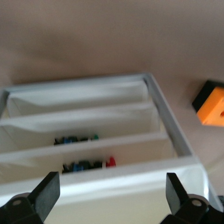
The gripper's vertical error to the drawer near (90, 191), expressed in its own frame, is 2.5 centimeters down.
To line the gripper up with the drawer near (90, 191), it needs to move 2.6 centimeters to the left.
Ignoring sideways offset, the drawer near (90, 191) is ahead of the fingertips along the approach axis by 3.1 centimeters.
